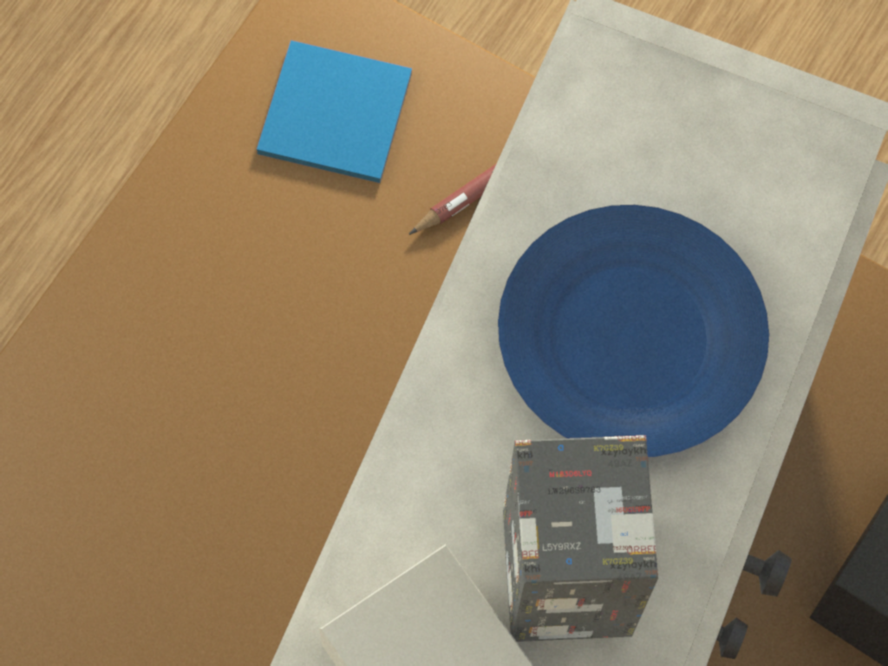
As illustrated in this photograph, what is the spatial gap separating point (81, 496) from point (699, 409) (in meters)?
0.534

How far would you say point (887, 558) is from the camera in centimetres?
142.2

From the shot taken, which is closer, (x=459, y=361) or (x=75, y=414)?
(x=459, y=361)

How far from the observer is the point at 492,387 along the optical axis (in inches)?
46.92

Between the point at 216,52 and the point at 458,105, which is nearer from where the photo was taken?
the point at 458,105

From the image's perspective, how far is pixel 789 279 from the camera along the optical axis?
4.001 ft

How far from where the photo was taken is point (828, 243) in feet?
4.030

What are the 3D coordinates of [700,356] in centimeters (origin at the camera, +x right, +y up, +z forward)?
(14.3, -1.3, 119.7)

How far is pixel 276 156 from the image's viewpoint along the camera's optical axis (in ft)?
5.320

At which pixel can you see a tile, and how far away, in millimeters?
[335,111], 1631 millimeters

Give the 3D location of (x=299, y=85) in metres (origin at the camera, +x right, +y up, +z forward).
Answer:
(-0.111, 0.190, 1.639)

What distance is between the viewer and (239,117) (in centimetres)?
163.7

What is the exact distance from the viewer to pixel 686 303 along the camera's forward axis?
1.208 meters

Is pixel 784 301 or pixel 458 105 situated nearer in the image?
pixel 784 301

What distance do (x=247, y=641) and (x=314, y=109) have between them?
1.353ft

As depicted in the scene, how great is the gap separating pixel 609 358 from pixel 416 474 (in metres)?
0.127

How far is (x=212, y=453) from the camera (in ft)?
5.047

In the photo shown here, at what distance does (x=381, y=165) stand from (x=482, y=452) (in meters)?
0.483
